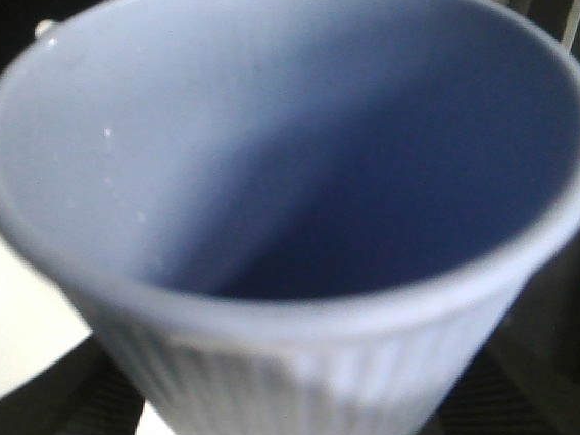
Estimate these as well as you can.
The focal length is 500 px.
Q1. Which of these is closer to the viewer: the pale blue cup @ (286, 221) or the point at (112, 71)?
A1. point at (112, 71)

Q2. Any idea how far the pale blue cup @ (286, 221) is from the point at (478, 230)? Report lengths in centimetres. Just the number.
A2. 6

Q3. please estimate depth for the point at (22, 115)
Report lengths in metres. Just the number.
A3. 0.07

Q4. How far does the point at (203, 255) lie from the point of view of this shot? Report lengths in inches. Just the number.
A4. 5

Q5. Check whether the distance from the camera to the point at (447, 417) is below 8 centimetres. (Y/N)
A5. N

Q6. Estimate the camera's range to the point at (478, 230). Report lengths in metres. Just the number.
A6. 0.09

